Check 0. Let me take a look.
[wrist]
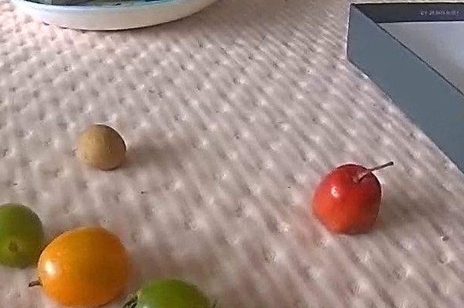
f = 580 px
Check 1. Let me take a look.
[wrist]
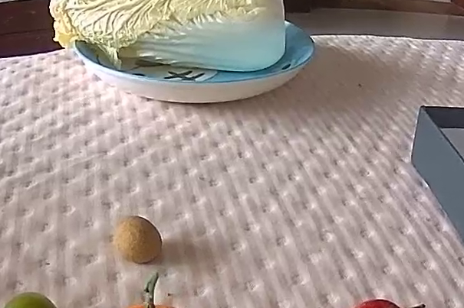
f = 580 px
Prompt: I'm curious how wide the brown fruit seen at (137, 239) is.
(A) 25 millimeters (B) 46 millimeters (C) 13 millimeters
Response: (A)

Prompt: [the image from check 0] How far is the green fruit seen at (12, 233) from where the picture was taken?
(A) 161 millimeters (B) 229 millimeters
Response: (B)

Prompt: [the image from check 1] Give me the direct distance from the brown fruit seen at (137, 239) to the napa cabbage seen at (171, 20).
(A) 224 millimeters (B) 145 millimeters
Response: (A)

